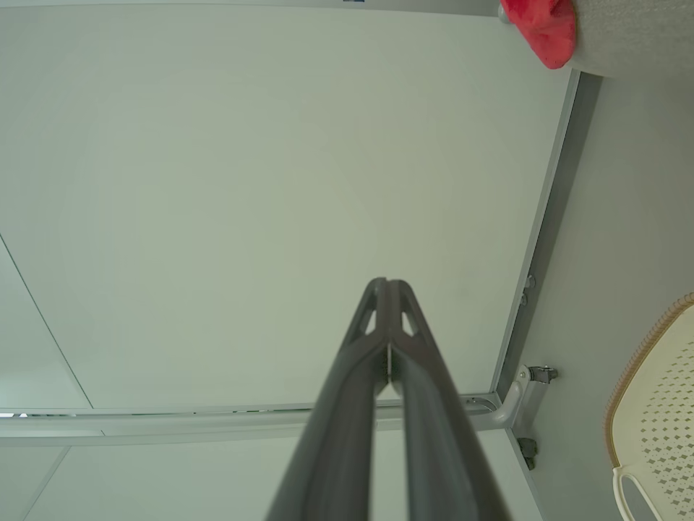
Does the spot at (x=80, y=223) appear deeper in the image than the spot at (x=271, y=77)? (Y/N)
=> Y
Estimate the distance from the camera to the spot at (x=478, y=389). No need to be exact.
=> around 103 cm
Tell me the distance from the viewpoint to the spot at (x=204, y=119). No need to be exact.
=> around 67 cm
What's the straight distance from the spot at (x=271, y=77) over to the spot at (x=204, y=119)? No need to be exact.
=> around 15 cm
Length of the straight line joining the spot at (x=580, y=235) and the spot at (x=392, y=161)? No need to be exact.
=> around 43 cm
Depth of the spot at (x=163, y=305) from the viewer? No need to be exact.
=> around 88 cm
